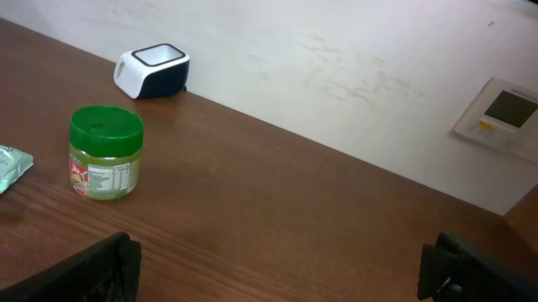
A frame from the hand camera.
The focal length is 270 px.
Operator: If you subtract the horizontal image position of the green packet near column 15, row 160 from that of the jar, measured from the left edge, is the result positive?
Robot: Yes
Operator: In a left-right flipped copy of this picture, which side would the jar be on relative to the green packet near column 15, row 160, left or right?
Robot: Left
